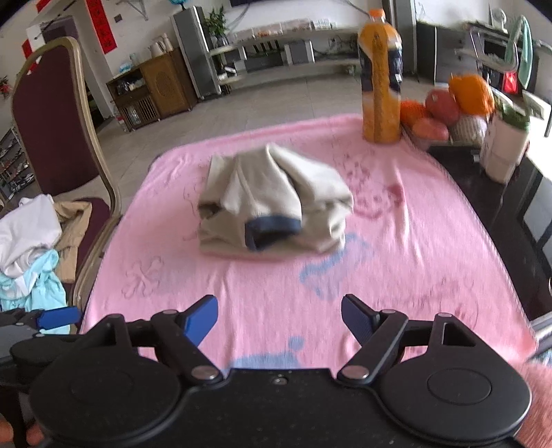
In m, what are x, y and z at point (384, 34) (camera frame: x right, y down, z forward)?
(0.183, -0.362, 0.324)

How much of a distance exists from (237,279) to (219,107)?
6.650ft

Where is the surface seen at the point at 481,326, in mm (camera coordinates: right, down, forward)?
(255, 114, 237)

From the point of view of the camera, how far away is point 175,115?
2.069 meters

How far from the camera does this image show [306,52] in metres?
1.761

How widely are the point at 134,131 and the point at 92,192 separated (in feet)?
3.077

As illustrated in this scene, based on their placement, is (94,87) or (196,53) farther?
(94,87)

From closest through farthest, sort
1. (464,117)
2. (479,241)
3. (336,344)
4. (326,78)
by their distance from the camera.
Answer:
(336,344) < (479,241) < (464,117) < (326,78)

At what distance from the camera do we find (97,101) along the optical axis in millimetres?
2469

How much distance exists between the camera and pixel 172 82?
5.925 feet

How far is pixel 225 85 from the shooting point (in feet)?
6.855

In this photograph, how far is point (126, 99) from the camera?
1.868m

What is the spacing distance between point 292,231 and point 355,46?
238.8 cm

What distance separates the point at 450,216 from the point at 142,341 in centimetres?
44.1

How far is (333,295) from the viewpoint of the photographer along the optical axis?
308 mm

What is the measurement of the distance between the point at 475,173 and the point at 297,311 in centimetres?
45.8

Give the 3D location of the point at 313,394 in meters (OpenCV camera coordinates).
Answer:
(0.007, 0.035, 0.049)

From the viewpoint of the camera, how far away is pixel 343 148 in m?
0.522

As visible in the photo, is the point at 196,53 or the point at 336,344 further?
the point at 196,53

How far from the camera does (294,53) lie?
1.767 m

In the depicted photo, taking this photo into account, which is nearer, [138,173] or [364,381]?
[364,381]

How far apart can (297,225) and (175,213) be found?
0.297 meters

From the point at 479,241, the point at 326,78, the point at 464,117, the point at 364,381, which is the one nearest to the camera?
the point at 364,381
